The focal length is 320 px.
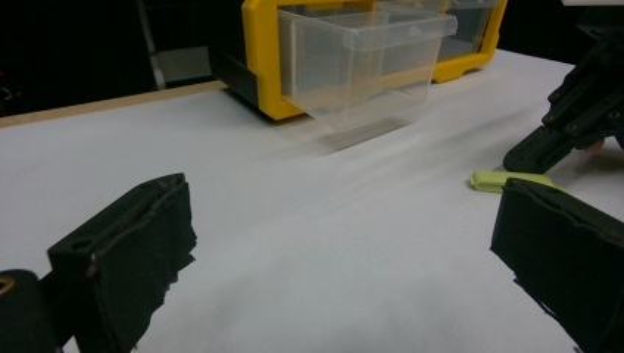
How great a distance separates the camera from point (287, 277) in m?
0.172

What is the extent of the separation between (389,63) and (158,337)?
238mm

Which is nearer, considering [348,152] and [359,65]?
[359,65]

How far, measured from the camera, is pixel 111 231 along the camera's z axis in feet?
0.202

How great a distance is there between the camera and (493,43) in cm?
47.9

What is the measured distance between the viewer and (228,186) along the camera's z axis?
239 mm

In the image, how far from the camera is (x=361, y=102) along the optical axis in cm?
26.0

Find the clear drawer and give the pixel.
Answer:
(361, 59)

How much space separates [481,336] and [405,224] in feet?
0.251

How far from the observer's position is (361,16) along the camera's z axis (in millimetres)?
319

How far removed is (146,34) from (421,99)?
146.7 cm

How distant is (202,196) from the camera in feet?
0.749

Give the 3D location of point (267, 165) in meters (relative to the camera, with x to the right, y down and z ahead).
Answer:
(-0.037, -0.009, 0.264)

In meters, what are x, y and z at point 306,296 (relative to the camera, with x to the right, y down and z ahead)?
(-0.003, 0.061, 0.162)

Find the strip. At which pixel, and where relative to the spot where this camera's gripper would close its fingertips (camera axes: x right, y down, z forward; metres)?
(489, 181), offset (0.120, -0.004, 0.120)

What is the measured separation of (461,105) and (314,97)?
0.205 metres

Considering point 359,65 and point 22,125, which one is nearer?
point 359,65

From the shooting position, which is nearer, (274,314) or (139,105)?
(274,314)

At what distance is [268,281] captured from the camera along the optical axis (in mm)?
169
